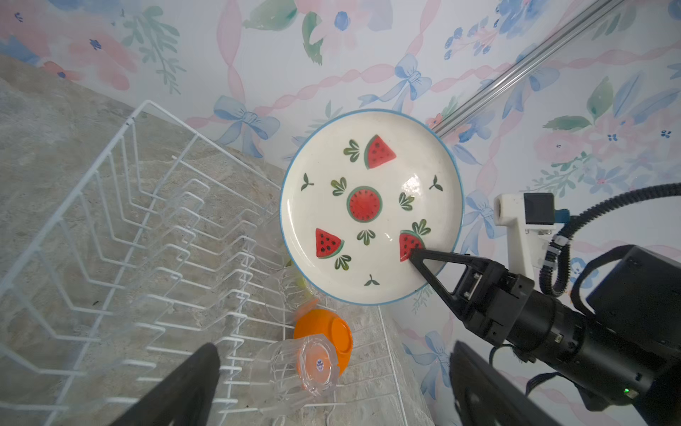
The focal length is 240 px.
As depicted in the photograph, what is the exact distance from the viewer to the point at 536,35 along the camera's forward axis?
0.615 metres

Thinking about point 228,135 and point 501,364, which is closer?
point 228,135

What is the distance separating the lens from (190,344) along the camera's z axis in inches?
11.78

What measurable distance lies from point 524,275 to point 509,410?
0.705 feet

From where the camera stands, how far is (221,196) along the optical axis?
453 millimetres

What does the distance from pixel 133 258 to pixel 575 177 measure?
2.960 ft

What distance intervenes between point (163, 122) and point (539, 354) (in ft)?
2.026

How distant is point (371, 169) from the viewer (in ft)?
0.931

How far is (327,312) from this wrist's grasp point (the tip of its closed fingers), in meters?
0.338

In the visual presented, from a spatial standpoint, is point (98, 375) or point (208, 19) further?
point (208, 19)

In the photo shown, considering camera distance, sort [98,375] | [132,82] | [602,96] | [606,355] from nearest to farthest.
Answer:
1. [606,355]
2. [98,375]
3. [132,82]
4. [602,96]

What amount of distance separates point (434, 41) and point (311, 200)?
49.8 cm

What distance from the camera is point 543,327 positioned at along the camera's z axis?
220mm

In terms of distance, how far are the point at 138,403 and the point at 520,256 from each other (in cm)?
29.3

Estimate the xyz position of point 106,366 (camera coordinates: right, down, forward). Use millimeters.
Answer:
(-227, 137, 236)

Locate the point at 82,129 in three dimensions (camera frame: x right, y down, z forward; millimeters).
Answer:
(-345, -114, 325)

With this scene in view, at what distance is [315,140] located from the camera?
26.8 cm

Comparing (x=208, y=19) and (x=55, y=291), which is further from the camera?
(x=208, y=19)

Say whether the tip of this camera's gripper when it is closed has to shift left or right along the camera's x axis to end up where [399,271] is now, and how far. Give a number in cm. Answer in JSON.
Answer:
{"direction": "right", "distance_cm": 7.9}

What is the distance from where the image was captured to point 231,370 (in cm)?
31.6

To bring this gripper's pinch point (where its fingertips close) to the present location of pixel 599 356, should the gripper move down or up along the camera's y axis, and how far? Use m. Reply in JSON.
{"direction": "down", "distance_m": 0.059}

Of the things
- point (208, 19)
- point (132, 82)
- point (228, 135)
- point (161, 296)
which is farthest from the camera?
point (228, 135)

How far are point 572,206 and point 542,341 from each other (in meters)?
0.547

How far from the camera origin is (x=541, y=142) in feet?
2.080

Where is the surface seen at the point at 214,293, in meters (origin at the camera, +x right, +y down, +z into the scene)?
(-0.180, 0.103, 0.353)

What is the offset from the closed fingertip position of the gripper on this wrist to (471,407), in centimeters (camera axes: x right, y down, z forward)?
(4.7, 0.8, -1.4)

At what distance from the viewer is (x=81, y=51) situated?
33.8 centimetres
